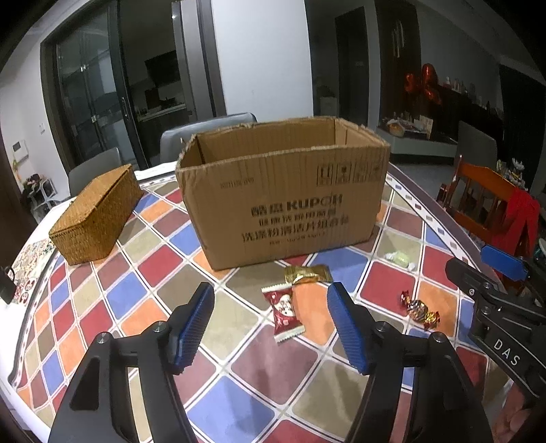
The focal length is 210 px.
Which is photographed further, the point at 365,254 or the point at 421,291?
the point at 365,254

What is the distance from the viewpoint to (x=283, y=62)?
1.011 metres

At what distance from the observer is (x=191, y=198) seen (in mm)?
193

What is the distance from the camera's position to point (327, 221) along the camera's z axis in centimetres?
24.3

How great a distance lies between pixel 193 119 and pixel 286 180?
1583 mm

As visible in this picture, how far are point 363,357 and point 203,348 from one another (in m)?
0.188

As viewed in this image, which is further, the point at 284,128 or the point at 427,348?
the point at 284,128

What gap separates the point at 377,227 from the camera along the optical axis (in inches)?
12.17

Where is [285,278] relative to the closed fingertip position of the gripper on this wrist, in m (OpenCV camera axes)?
(0.019, 0.022, 0.118)

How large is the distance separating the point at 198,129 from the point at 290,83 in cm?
85.0

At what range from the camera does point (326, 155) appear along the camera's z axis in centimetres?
18.5

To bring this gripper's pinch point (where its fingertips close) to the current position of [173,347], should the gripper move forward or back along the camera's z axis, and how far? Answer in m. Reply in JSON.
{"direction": "back", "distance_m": 0.064}

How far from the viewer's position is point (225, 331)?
0.689ft

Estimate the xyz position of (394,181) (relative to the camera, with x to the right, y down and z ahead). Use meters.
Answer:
(0.282, -0.115, 0.409)

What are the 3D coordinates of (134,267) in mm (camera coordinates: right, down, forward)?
(-224, 59, 290)

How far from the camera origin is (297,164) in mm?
187

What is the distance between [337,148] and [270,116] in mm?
1275

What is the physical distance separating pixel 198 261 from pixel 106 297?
172 mm

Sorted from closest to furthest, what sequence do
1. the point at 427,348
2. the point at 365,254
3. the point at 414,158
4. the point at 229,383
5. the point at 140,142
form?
the point at 427,348, the point at 229,383, the point at 365,254, the point at 140,142, the point at 414,158

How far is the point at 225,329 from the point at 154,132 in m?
3.578

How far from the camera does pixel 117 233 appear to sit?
0.354 m

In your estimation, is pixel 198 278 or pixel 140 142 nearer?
pixel 198 278

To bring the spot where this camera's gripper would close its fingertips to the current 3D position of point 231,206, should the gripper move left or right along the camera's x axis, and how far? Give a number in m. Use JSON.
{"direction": "left", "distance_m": 0.038}

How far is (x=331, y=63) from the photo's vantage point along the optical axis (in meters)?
2.504

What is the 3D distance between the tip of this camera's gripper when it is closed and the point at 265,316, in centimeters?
10.8

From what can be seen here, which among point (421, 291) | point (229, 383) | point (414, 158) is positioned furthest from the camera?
point (414, 158)

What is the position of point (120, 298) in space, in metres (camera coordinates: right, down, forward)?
(-0.225, 0.100, 0.245)
